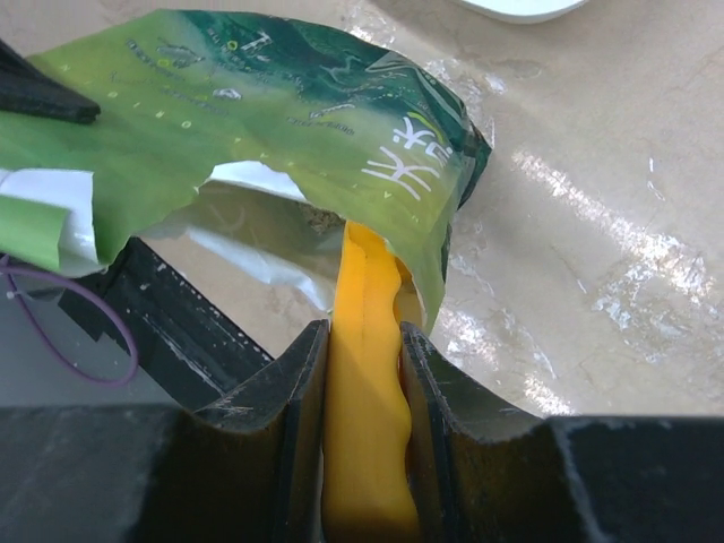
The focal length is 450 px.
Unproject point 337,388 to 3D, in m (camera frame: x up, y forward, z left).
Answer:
(-0.028, 0.114, 0.009)

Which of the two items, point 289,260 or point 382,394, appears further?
point 289,260

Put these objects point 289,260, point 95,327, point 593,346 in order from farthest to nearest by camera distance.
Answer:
point 95,327
point 593,346
point 289,260

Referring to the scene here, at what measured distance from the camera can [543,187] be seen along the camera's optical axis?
13.39 inches

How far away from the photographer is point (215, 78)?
0.214 metres

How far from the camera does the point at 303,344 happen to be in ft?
0.384

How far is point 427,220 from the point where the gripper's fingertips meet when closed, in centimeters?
5.3

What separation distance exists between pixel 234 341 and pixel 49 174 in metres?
0.325

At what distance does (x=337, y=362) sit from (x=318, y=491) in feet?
0.106

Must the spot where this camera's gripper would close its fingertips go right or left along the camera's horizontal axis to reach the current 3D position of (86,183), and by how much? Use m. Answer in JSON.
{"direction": "left", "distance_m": 0.080}

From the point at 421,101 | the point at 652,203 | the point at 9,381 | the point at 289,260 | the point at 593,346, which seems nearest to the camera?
the point at 289,260

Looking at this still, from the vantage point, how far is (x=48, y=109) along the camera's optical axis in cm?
16.5

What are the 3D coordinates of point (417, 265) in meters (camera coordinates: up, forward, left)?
(0.005, 0.160, -0.017)

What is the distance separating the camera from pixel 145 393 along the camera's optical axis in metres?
0.472

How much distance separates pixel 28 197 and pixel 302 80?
0.144m

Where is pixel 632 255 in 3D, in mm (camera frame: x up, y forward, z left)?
(17, 328, -195)

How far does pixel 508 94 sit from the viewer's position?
33.9 cm

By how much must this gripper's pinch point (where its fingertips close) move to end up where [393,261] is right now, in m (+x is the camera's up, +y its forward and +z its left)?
(0.024, 0.003, -0.009)

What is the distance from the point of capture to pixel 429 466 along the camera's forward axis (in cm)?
7.5

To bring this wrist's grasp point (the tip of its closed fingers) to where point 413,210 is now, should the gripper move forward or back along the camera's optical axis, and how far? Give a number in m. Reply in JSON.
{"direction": "forward", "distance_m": 0.022}

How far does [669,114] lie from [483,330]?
0.206m

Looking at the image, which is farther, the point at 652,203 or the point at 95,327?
the point at 95,327

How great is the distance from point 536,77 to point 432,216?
223mm

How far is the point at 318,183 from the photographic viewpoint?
0.162m

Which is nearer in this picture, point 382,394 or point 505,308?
point 382,394

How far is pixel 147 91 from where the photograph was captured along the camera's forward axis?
0.201m

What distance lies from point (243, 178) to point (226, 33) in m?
0.127
